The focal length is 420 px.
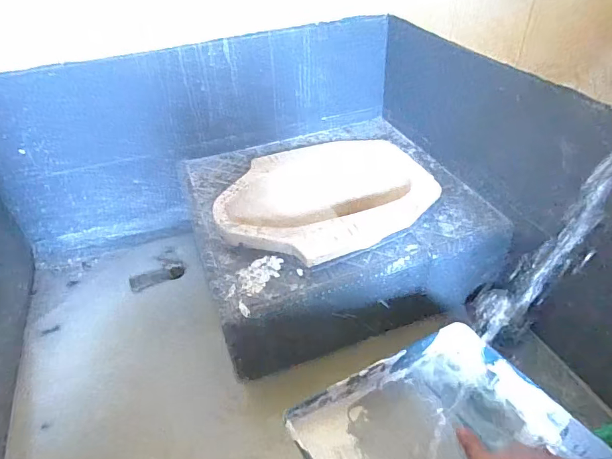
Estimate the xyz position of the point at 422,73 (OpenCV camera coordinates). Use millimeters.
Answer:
(296, -394, 1065)

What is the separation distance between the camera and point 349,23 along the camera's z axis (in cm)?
112.4

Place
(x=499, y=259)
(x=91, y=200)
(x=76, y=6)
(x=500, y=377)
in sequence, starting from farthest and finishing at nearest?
(x=76, y=6) > (x=91, y=200) > (x=499, y=259) > (x=500, y=377)

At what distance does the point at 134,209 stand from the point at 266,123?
455 millimetres

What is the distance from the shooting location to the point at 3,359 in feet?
2.75

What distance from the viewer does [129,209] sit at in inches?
47.79

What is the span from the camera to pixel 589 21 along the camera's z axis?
0.64m

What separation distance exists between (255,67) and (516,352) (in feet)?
2.97

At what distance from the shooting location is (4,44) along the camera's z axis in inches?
59.03

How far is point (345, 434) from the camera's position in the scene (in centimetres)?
49.4

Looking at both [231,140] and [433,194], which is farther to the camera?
[231,140]

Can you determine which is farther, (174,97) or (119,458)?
(174,97)

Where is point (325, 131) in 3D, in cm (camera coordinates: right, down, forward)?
(6.0, -29.6, 126.4)

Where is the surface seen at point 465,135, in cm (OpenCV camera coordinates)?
(36.8, -21.6, 96.9)

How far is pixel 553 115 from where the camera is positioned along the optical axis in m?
0.73

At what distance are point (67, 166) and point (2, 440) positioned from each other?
2.163 feet

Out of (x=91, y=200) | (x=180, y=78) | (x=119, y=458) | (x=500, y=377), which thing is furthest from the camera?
(x=91, y=200)

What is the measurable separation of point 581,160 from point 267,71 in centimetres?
75.4

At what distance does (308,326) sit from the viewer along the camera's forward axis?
809mm

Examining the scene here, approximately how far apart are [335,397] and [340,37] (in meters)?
0.95

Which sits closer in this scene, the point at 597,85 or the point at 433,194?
the point at 597,85

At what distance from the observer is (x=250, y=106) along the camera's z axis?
3.758ft

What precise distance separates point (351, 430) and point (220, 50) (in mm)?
911
